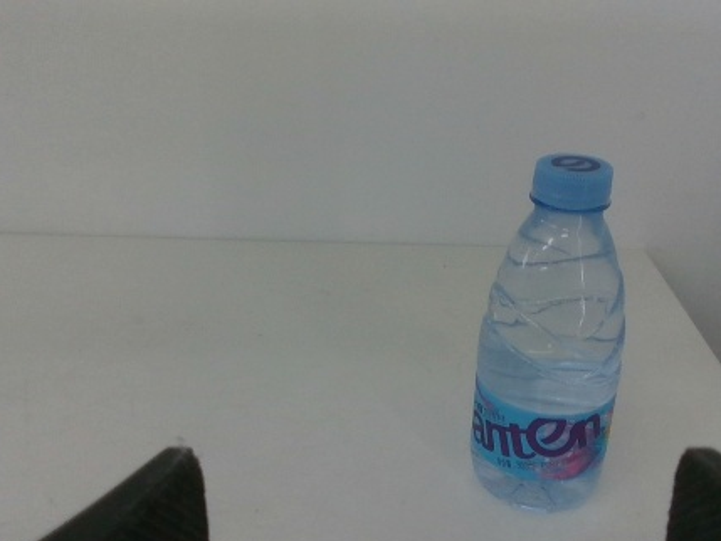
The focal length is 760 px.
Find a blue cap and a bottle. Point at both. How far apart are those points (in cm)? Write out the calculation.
Blue cap: at (572, 177), depth ≈ 30.2 cm
Bottle: at (553, 326), depth ≈ 32.6 cm
Gap across the image ≈ 6.0 cm
Depth gap = 32.6 − 30.2 = 2.4 cm
Distance = √(gap across the image² + depth gap²) = √(6.0² + 2.4²) = 6.5 cm
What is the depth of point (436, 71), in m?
0.592
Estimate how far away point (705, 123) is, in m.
0.610
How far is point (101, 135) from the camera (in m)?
0.621
